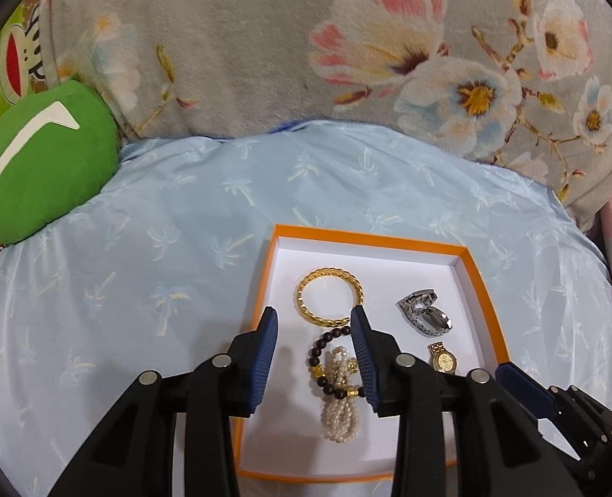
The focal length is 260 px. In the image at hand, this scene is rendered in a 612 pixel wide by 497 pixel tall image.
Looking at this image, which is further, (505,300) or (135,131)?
(135,131)

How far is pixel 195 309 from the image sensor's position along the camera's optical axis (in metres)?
0.20

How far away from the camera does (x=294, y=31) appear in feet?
0.79

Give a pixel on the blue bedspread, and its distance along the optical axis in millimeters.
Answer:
(147, 247), 235 millimeters

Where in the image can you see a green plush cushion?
(44, 164)

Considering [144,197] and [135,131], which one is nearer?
[144,197]

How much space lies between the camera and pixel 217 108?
339mm

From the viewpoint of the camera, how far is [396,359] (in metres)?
0.08

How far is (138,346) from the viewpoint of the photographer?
0.16 metres

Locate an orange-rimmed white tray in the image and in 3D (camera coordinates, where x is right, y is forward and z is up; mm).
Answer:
[464,302], at (163, 222, -56)

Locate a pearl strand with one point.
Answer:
[340,416]

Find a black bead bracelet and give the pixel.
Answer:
(319,348)

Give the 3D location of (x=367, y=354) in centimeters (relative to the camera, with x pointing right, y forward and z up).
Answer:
(2.3, 8.7, -3.9)

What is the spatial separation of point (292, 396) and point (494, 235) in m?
0.32

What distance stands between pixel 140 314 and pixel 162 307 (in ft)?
0.07

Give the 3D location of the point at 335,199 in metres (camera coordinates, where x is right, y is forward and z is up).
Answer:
(0.035, 0.301, 0.059)

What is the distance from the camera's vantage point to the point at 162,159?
12.46 inches

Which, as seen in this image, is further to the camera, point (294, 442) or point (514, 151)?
point (514, 151)

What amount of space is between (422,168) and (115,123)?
532 mm

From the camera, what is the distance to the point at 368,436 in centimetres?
13.7

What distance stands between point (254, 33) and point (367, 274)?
1.100 feet

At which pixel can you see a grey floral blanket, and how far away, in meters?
[313,52], 0.268 meters

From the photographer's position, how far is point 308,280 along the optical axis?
0.23 metres
